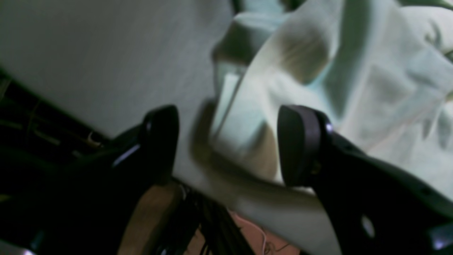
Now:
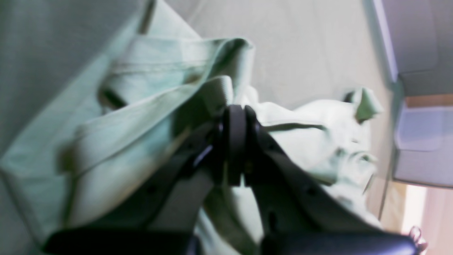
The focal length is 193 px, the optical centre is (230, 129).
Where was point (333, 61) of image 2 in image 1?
out of view
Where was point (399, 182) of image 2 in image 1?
out of view
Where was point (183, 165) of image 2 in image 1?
on the gripper
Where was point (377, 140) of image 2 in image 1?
out of view
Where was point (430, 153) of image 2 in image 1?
out of view
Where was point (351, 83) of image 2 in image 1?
out of view
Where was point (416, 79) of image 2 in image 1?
out of view
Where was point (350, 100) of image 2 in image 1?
out of view
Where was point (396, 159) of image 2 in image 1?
out of view
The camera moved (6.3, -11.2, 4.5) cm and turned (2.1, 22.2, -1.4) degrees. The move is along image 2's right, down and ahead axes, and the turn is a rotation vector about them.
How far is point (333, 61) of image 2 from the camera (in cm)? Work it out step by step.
Match in image 1: out of view, so can't triangulate
Depth by eye ≈ 30.8 cm
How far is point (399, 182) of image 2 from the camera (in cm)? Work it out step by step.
Match in image 1: out of view, so can't triangulate
Depth by eye ≈ 58.6 cm
